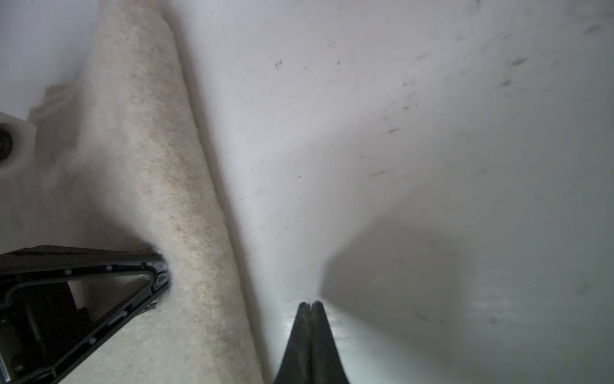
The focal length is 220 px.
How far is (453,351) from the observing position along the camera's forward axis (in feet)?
0.270

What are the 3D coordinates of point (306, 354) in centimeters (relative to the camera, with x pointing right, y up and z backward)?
(0.0, -4.7, -6.6)

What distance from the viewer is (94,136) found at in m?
0.137

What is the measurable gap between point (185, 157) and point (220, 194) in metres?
0.026

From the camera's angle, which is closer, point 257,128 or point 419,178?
point 419,178

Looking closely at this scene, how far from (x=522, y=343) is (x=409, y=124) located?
0.269 ft

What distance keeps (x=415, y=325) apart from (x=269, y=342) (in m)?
0.073

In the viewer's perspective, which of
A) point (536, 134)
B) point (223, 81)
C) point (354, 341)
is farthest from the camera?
point (223, 81)

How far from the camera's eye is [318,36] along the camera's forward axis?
9.9 cm

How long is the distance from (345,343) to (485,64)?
0.389 ft

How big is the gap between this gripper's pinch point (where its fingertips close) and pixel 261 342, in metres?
0.041

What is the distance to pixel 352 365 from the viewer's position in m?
0.098

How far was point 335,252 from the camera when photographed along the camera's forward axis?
0.325 ft

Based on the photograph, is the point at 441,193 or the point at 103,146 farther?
the point at 103,146

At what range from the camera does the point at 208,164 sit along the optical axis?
121mm

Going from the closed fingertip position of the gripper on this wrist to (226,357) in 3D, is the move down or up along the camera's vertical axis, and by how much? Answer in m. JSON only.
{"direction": "down", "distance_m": 0.031}

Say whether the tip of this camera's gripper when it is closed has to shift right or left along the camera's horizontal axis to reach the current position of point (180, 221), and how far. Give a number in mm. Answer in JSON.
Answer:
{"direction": "left", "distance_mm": 66}

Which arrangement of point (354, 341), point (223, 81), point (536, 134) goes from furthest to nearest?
1. point (223, 81)
2. point (354, 341)
3. point (536, 134)

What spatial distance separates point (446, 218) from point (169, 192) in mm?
129

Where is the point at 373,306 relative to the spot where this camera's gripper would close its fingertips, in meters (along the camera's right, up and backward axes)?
(0.029, 0.004, 0.002)

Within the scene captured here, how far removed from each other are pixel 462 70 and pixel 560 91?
29 mm

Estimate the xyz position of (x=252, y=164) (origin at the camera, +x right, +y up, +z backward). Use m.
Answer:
(-0.028, 0.013, -0.113)

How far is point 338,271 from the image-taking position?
0.099 m

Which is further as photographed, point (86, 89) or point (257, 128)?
point (86, 89)

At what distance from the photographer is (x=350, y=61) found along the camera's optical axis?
0.094m

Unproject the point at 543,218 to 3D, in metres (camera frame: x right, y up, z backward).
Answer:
(0.079, -0.009, -0.071)

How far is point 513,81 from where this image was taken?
0.241ft
